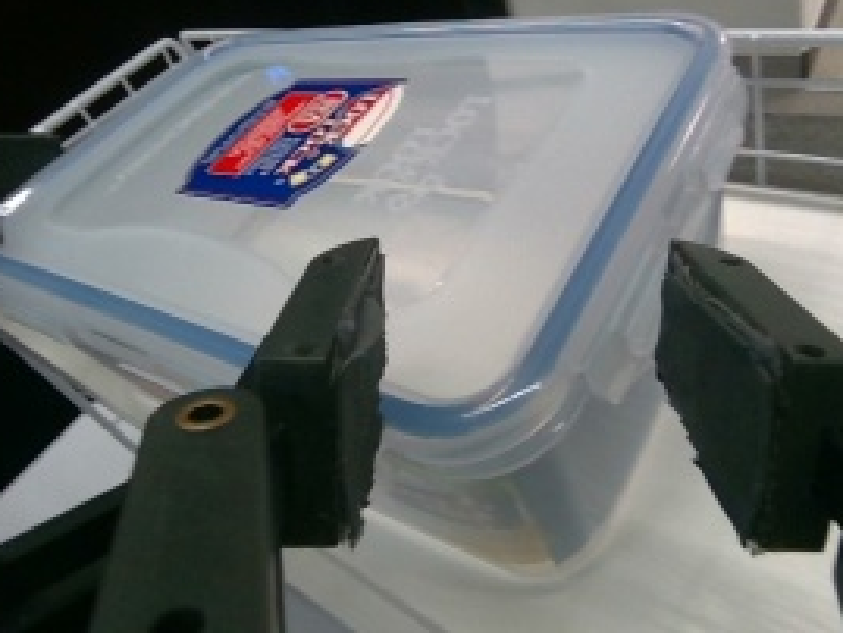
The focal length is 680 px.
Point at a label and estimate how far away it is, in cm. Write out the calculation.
Pixel: (302, 133)
Endpoints: (216, 199), (376, 78)
Size in the image = sqrt((376 - 216)^2 + (199 - 78)^2) = 201 px
Real size ≈ 5.4 cm
Distance from the camera = focal length * real size / size in the image = 680 * 5.4 / 201 = 18.3 cm
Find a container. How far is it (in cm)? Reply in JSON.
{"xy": [515, 145], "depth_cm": 14.5}
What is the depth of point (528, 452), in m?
0.104
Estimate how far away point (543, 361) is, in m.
0.103
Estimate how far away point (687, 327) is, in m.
0.091
